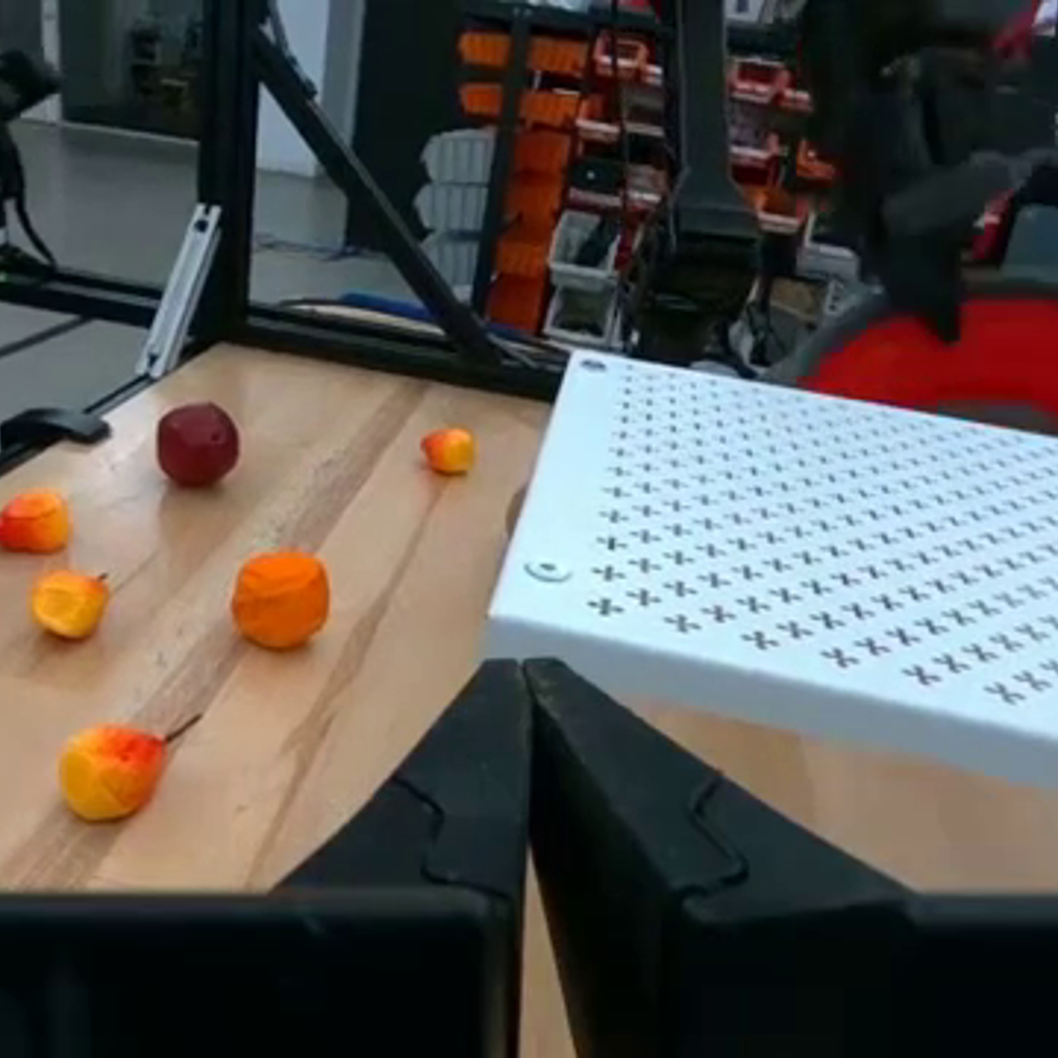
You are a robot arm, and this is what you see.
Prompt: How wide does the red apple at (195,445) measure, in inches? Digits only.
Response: 1.8

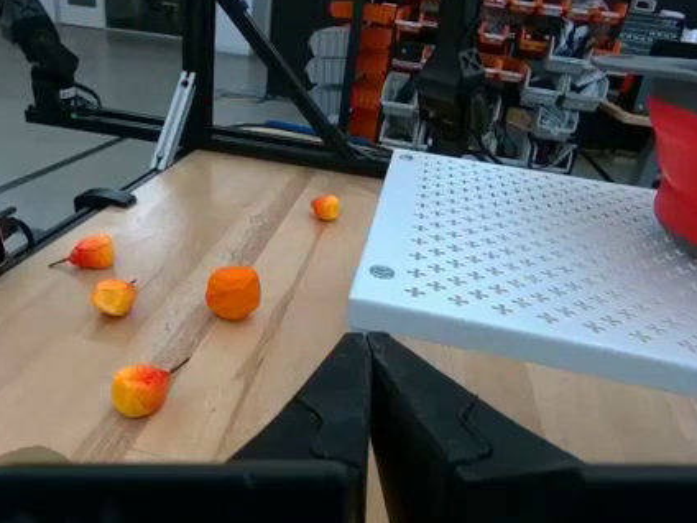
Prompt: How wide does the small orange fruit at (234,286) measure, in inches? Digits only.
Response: 1.6

